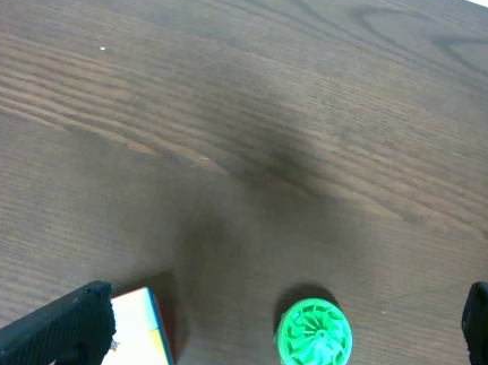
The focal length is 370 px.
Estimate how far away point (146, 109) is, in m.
0.328
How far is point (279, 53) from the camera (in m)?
0.389
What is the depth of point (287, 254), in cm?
29.7
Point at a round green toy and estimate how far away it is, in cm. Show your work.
Location: (315, 330)
Endpoints: (275, 336), (351, 336)
Apparent size = 351 - 275 = 76 px
Actual size: about 5.3 cm
Depth = focal length * actual size / apparent size = 370 * 5.3 / 76 = 25.8 cm
